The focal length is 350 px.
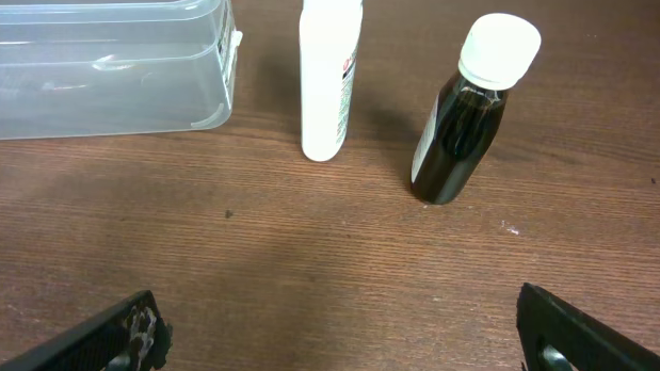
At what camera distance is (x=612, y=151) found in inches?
10.53

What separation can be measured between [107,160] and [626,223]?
35.9cm

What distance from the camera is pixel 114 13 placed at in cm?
19.2

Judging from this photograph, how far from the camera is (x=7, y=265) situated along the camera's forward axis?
0.197 meters

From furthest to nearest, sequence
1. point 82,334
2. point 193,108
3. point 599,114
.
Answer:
point 599,114
point 193,108
point 82,334

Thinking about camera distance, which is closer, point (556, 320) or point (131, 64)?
point (556, 320)

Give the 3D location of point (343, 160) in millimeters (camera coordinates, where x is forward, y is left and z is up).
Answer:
(251, -10, 18)

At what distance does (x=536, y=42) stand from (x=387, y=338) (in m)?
0.160

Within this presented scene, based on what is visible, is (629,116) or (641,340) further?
(629,116)

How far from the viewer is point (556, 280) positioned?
0.207 m

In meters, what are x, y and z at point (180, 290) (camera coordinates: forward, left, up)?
(0.194, 0.084, -0.059)

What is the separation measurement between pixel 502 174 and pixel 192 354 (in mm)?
230

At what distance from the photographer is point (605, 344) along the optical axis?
0.062 m

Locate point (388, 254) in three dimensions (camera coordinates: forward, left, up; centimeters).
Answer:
(21.2, -3.6, -4.2)

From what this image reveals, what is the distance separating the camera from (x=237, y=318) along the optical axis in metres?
0.187

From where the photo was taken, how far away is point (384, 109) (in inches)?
11.10

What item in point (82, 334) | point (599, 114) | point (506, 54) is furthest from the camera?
point (599, 114)

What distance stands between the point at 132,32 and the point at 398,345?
0.235 metres

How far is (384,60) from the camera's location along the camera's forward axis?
318 mm

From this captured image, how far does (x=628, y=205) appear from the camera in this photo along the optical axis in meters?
0.240

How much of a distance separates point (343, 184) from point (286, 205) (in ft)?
0.138

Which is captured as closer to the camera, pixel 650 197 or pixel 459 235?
pixel 459 235

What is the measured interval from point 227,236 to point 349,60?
0.415ft
